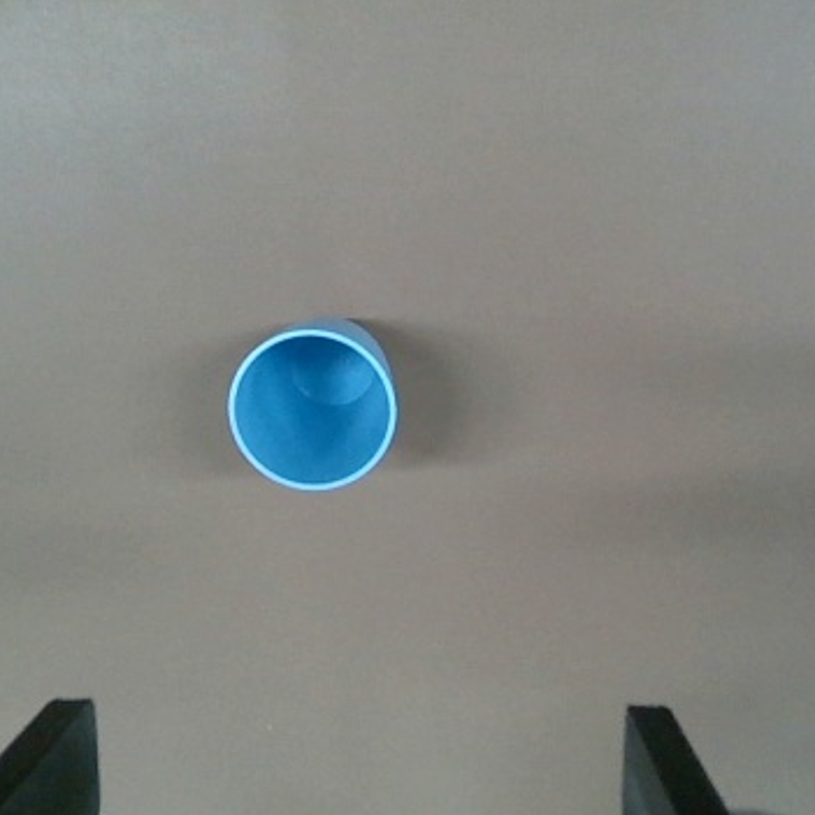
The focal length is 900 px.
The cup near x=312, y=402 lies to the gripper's left.
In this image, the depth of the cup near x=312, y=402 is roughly 20 inches.
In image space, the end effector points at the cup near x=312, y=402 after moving up.
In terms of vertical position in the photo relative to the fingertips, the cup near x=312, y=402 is further up.
